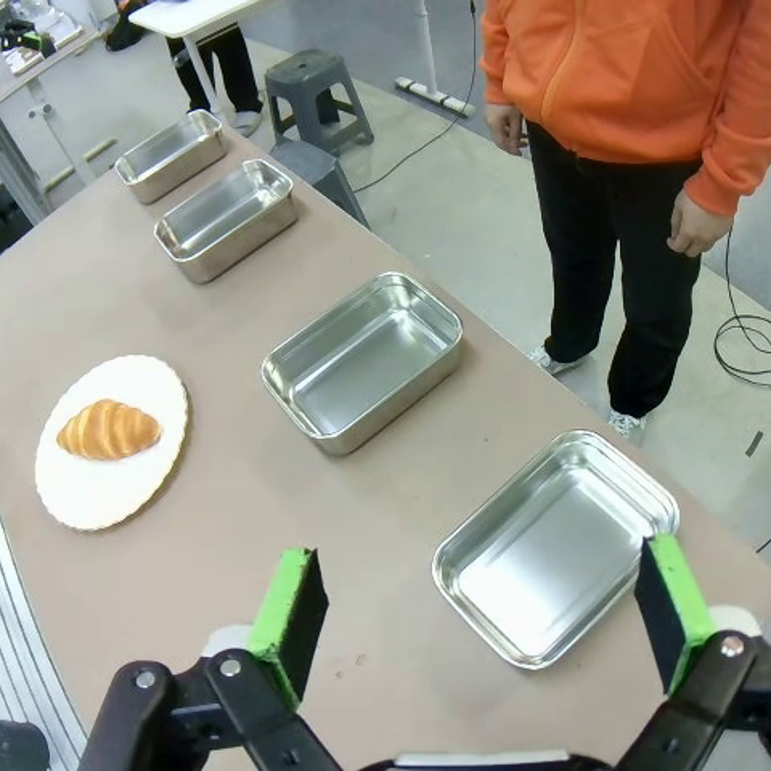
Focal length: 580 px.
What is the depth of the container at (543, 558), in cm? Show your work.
Actual size ~ 18.4 cm
Edge pixels: (474, 628), (636, 466)
Apparent size = sqrt((636 - 474)**2 + (628 - 466)**2) = 229 px
Depth = focal length * actual size / apparent size = 580 * 18.4 / 229 = 46.6 cm
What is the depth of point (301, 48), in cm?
298.8
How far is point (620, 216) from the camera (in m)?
0.896
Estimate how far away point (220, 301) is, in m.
0.681
